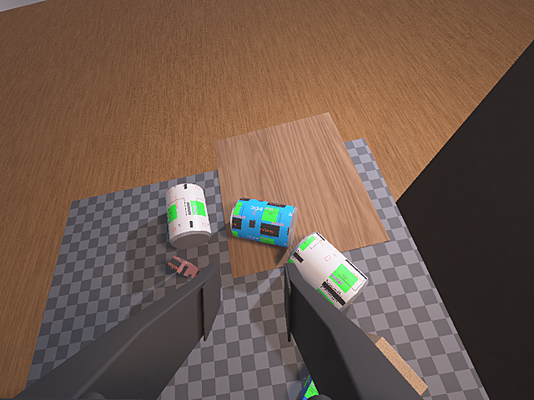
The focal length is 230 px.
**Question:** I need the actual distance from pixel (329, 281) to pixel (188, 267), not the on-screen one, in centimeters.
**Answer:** About 23.5 centimeters.

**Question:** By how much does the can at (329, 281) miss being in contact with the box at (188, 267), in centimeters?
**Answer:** About 16.7 centimeters.

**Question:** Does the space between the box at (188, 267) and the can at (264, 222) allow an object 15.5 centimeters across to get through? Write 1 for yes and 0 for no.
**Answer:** 0

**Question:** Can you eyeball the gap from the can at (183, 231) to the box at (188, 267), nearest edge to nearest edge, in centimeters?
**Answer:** About 2.4 centimeters.

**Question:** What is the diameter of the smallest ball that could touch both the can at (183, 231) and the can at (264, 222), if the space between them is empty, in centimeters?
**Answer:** About 4.2 centimeters.

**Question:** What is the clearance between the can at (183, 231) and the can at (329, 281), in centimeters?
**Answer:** About 15.1 centimeters.

